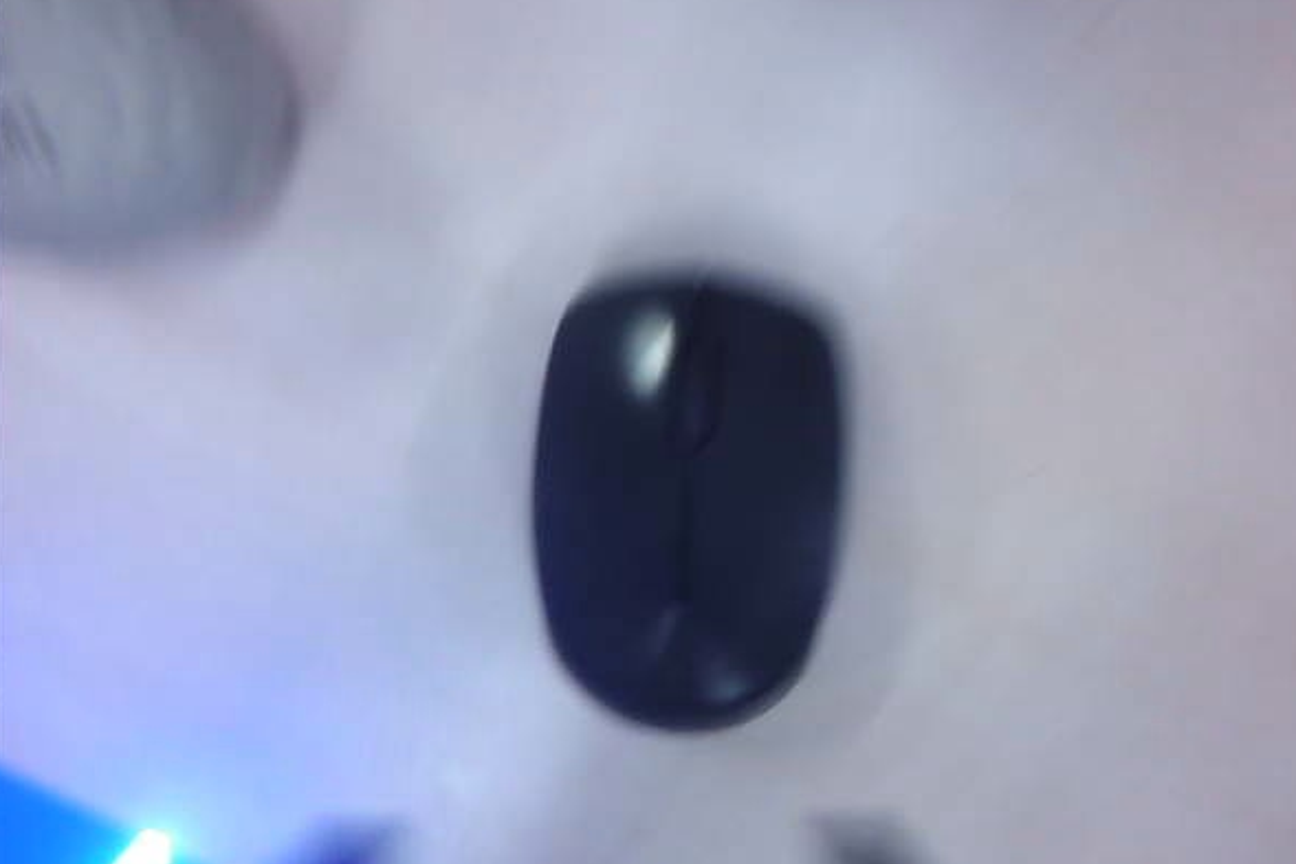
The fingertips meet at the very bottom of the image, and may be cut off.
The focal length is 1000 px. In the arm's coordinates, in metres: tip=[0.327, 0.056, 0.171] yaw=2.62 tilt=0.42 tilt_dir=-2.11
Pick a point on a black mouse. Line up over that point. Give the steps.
Black mouse: at (689, 436)
Spot straight below the gripper: (666, 556)
Offset right in the image: about 0.004 m
Offset up in the image: about 0.024 m
Image right, in the arm's axes = (cos(yaw), sin(yaw)) = (cos(2.62), sin(2.62)) = (-0.867, 0.498)
Image up, in the arm's axes = (-sin(yaw), cos(yaw)) = (-0.498, -0.867)
Move = offset right * image right + offset up * image up = 0.004 * (-0.867, 0.498) + 0.024 * (-0.498, -0.867) = (-0.015, -0.019) m
Goal = tip + move = (0.327, 0.056) + (-0.015, -0.019) = (0.312, 0.037) m
Length of the move = sqrt((-0.015)^2 + (-0.019)^2) = 0.024 m
Lined up already (within 0.02 m)? 0.024 >= 0.02, so no
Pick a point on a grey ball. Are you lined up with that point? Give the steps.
Grey ball: at (144, 89)
Spot straight below the gripper: (666, 556)
Offset right in the image: about -0.088 m
Offset up in the image: about 0.085 m
Image right, in the arm's axes = (cos(yaw), sin(yaw)) = (cos(2.62), sin(2.62)) = (-0.867, 0.498)
Image up, in the arm's axes = (-sin(yaw), cos(yaw)) = (-0.498, -0.867)
Move = offset right * image right + offset up * image up = -0.088 * (-0.867, 0.498) + 0.085 * (-0.498, -0.867) = (0.034, -0.118) m
Goal = tip + move = (0.327, 0.056) + (0.034, -0.118) = (0.361, -0.062) m
Length of the move = sqrt(0.034^2 + (-0.118)^2) = 0.123 m
Lined up (within 0.02 m)? 0.123 >= 0.02, so no
